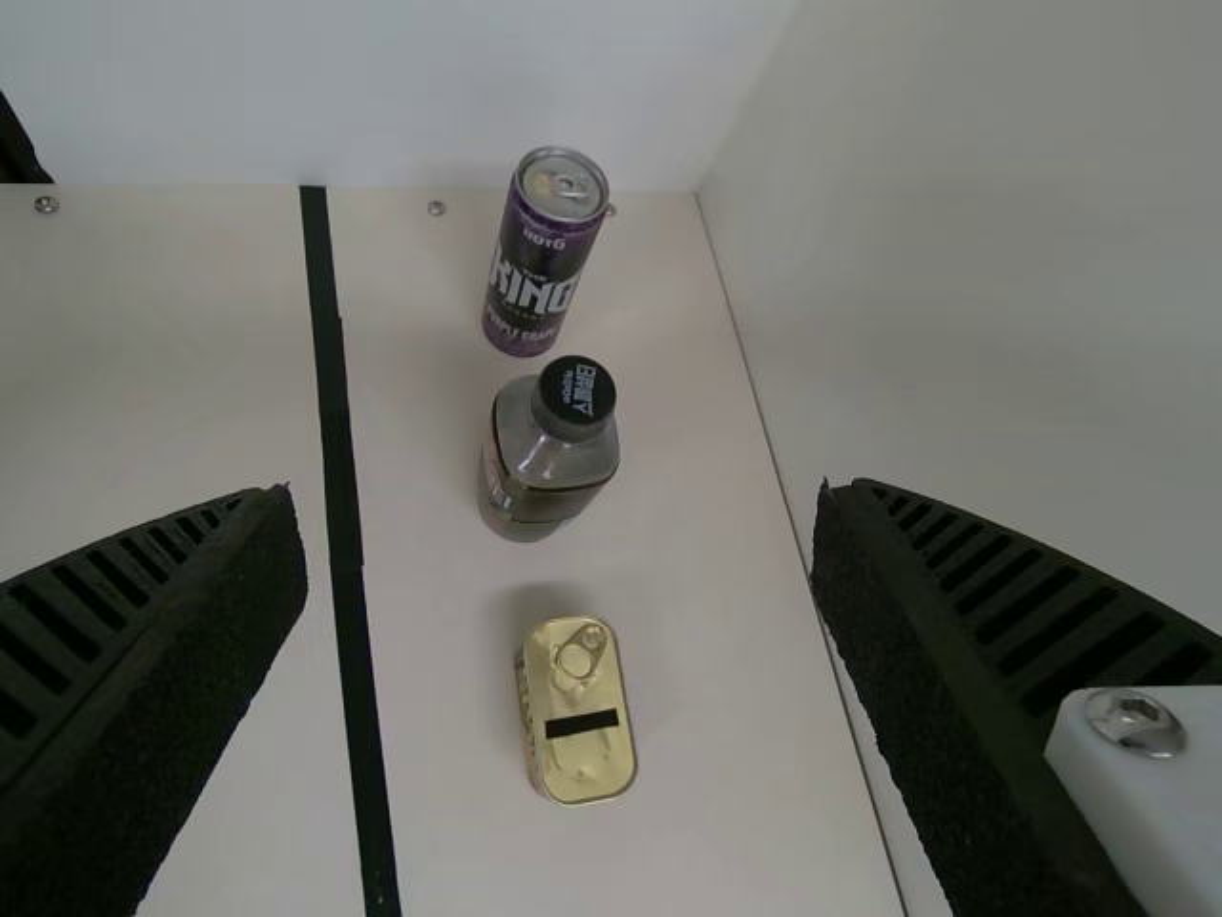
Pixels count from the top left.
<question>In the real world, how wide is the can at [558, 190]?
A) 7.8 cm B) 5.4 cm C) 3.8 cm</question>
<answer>B</answer>
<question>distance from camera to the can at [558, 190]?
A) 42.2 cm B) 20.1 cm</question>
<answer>A</answer>
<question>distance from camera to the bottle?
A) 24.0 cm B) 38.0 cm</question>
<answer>B</answer>
